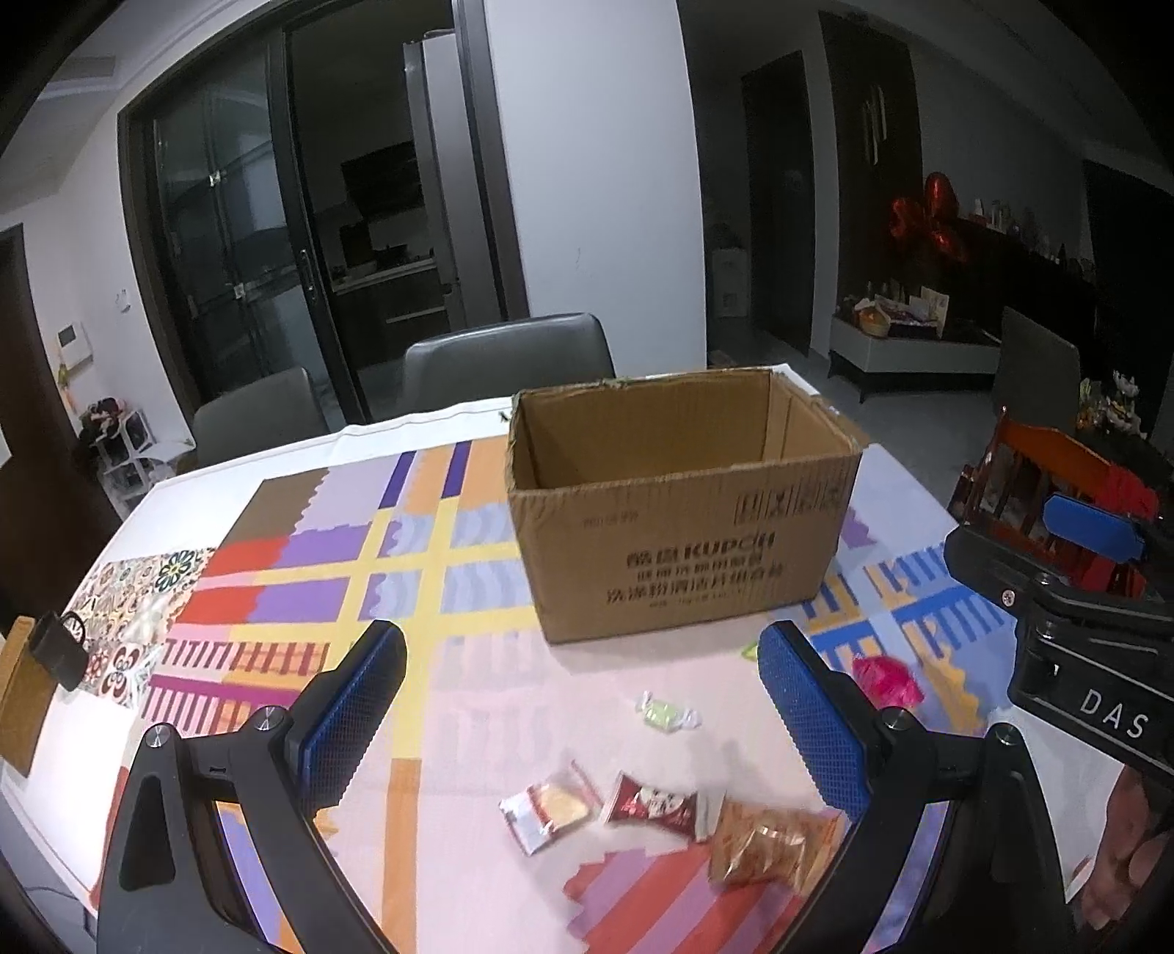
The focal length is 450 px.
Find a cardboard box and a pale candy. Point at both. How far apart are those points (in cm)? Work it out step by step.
Cardboard box: at (683, 529), depth: about 27.5 cm
Pale candy: at (666, 714), depth: about 27.9 cm
Gap in the image plane: about 12.8 cm
Depth gap = 27.9 - 27.5 = 0.4 cm
Distance = sqrt(gap in the image plane^2 + depth gap^2) = sqrt(12.8^2 + 0.4^2) = 12.8 cm
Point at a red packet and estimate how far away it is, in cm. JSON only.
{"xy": [656, 805], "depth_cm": 22.1}
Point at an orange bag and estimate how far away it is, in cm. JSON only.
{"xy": [770, 845], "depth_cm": 17.6}
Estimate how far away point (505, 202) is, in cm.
113.6
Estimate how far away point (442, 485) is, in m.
0.551
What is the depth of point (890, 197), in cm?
163.2
